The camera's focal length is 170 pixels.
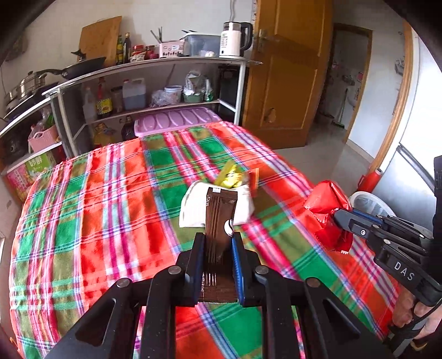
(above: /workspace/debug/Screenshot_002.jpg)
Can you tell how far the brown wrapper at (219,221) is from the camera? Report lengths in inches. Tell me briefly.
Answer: Looks like 4.4 in.
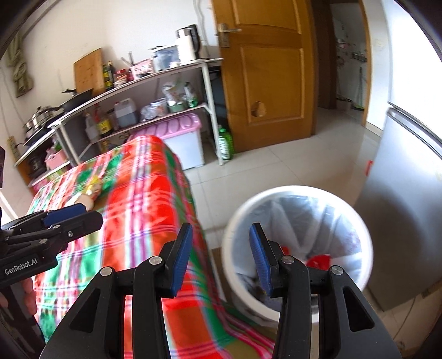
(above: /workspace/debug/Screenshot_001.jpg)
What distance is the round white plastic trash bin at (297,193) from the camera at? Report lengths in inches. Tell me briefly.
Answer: Maybe 12.0 in.
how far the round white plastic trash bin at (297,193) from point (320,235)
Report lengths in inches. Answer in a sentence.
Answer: It's about 4.7 in.
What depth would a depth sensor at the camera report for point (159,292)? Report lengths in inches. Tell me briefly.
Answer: Somewhere near 2.4 in.
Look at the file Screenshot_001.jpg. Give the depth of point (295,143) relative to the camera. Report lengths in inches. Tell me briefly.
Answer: About 53.5 in.
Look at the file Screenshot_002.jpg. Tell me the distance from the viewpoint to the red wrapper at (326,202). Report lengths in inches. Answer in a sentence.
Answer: The depth is 5.8 in.
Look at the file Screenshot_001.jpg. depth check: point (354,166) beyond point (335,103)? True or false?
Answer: false
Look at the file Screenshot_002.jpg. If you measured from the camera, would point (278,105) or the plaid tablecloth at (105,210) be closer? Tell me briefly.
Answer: Looks like the plaid tablecloth at (105,210).
